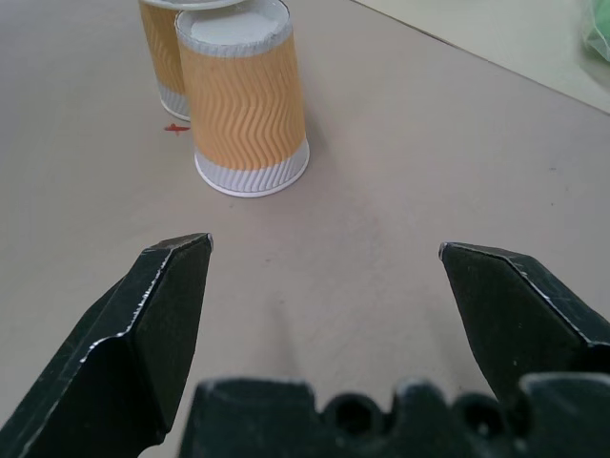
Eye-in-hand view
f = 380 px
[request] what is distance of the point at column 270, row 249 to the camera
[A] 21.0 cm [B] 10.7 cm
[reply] A
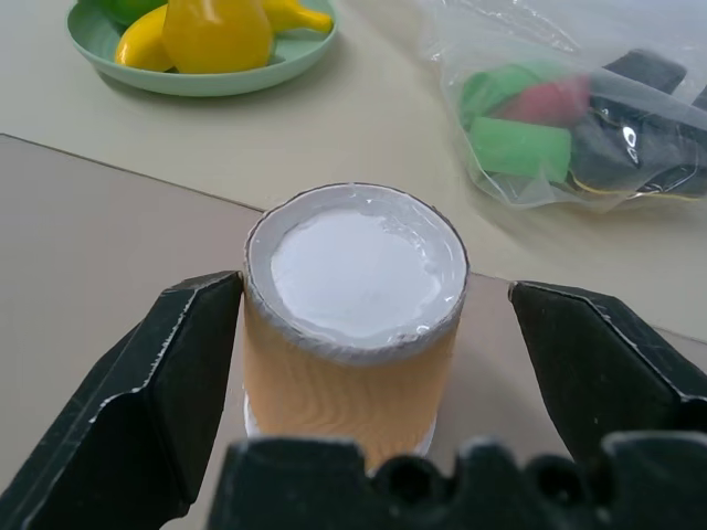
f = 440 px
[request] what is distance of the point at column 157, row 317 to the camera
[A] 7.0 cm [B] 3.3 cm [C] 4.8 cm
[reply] A
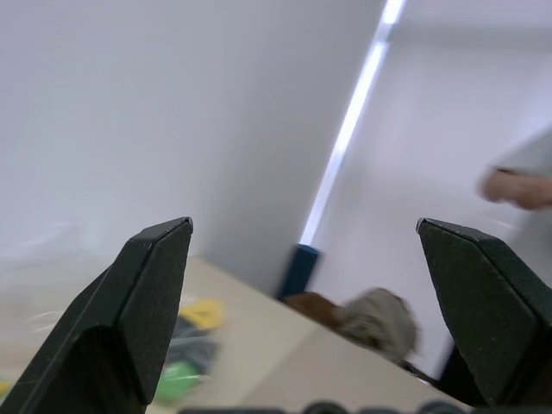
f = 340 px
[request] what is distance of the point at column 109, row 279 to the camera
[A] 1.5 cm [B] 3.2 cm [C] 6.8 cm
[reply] C
